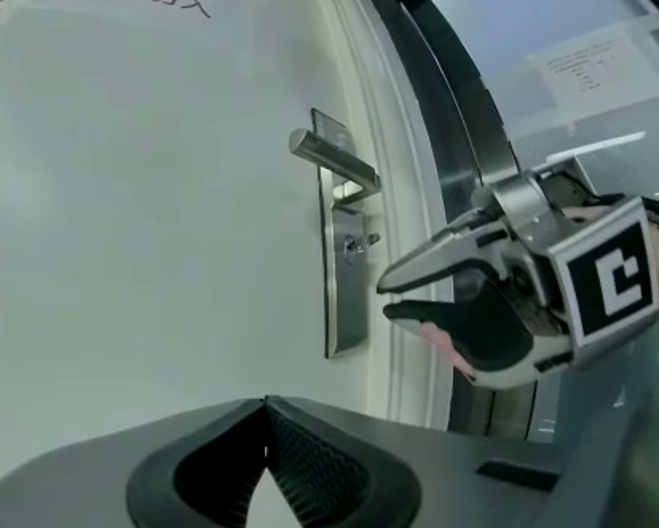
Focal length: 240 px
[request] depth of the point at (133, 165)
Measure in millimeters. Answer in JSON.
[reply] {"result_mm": 144}
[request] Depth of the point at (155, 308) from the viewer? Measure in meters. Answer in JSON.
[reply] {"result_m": 0.145}
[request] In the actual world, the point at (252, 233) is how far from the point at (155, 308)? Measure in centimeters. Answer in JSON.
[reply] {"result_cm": 11.2}
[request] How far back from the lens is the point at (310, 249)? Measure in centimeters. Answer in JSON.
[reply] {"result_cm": 27.0}
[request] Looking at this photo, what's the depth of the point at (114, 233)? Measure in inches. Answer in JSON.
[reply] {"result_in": 5.1}
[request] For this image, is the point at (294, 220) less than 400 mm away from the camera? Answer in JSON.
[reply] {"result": true}
